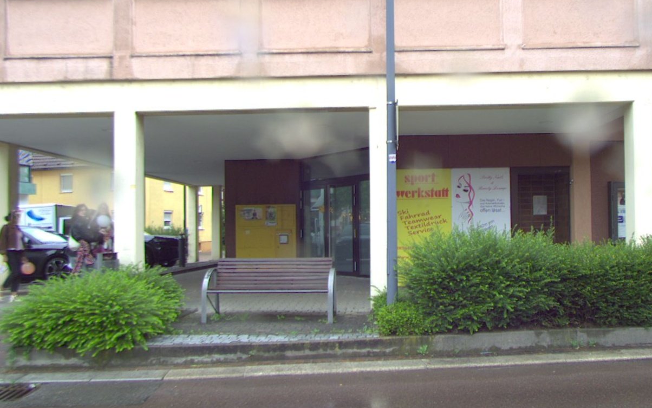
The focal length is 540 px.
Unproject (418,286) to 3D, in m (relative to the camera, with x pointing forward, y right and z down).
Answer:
(6.53, 1.14, 0.98)

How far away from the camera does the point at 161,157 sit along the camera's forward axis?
47.5 feet

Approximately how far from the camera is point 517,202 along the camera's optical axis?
10.6m

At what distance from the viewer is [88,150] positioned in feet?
43.4

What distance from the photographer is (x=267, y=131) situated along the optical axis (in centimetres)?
1068

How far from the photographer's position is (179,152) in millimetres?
13511

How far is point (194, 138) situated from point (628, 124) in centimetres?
817

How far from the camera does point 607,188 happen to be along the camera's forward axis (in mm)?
10346

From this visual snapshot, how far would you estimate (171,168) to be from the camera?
55.9ft

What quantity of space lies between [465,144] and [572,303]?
15.4ft

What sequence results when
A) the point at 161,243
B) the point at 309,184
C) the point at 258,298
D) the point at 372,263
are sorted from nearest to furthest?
1. the point at 372,263
2. the point at 258,298
3. the point at 309,184
4. the point at 161,243

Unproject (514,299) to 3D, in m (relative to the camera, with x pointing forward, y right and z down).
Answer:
(6.30, 2.26, 1.11)

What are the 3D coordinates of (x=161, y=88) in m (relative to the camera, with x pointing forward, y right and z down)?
(8.61, -2.55, -1.72)

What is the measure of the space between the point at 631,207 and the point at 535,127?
2.83 meters

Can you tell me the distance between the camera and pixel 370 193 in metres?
8.15

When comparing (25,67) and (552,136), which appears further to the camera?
(552,136)

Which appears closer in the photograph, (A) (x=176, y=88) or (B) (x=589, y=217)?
(A) (x=176, y=88)

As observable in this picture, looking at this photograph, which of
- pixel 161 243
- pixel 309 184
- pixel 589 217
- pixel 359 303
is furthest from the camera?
pixel 161 243

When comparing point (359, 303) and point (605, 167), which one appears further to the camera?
point (605, 167)

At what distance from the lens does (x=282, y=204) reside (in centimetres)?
1432

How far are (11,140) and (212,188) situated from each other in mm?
10933

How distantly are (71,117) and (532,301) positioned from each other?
7827 mm

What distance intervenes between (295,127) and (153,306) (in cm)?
491
